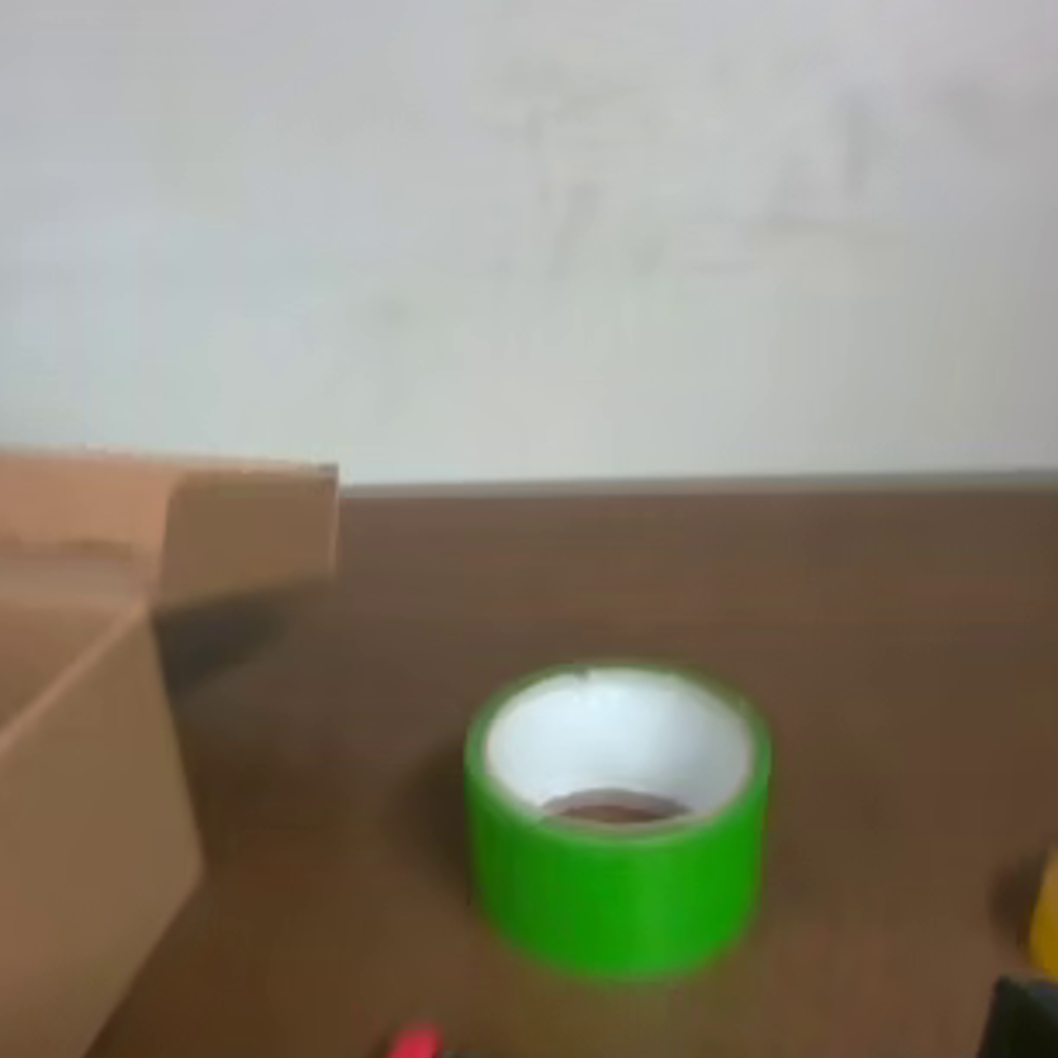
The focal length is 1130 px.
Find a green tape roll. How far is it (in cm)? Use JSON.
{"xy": [613, 748], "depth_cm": 37.7}
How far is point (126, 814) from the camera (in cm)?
31.7
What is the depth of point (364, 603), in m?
0.52
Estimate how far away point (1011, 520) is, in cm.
55.9
